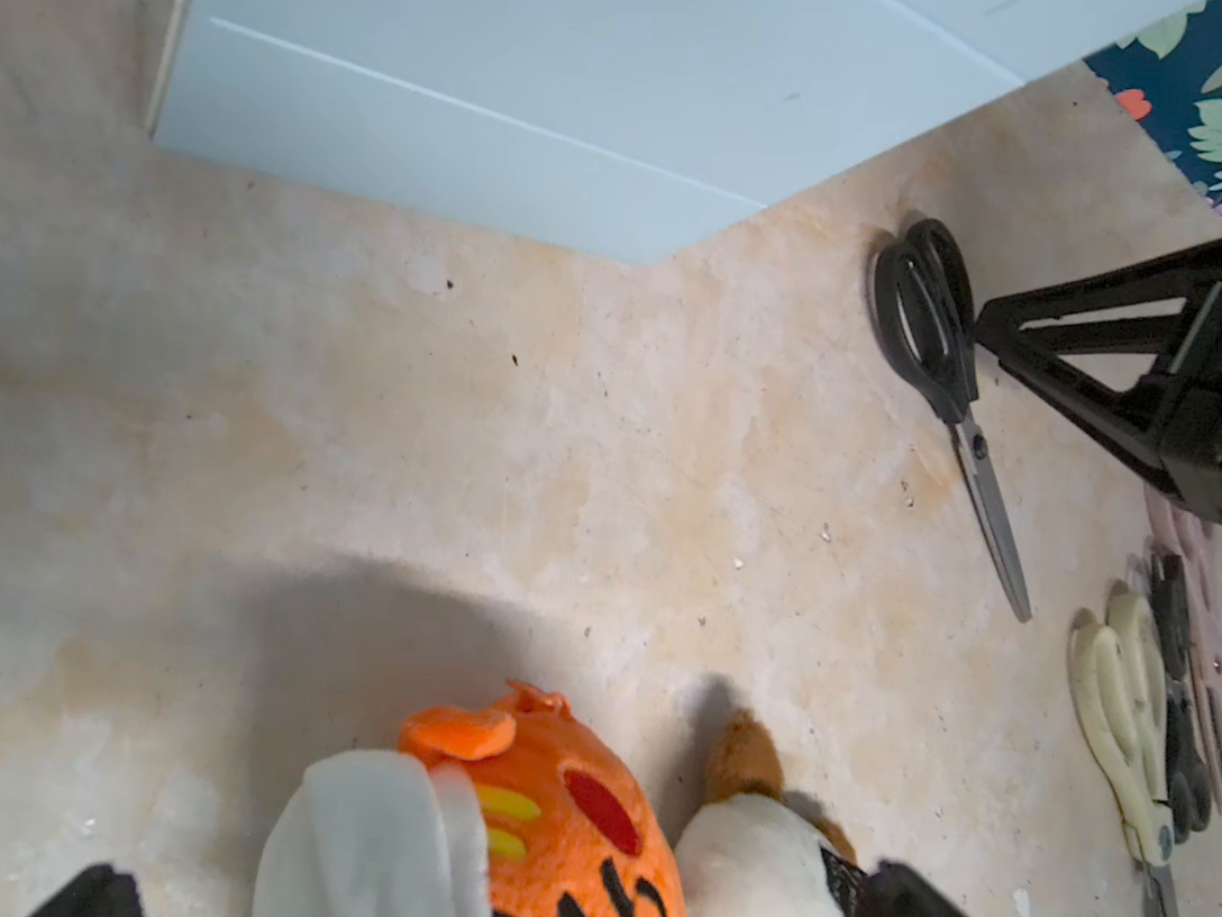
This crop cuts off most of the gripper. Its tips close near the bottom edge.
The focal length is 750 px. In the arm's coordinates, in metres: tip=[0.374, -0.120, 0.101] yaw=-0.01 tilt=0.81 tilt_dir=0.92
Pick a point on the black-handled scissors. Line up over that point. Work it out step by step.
Black-handled scissors: at (915, 275)
Going straight down, the gripper lands at: (391, 826)
Error right in the picture ~ 0.230 m
Error up in the picture ~ 0.152 m
Picture right, in the arm's axes = (cos(yaw), sin(yaw)) = (cos(-0.01), sin(-0.01)) = (1.000, -0.010)
Picture up, in the arm's axes = (-sin(yaw), cos(yaw)) = (0.010, 1.000)
Move = error right * picture right + error up * picture up = 0.230 * (1.000, -0.010) + 0.152 * (0.010, 1.000) = (0.232, 0.150) m
New position = tip + move = (0.374, -0.120) + (0.232, 0.150) = (0.606, 0.030) m
Length of the move = sqrt(0.232**2 + 0.150**2) = 0.276 m
Lined up to begin with (within 0.02 m)? 0.276 >= 0.02, so no
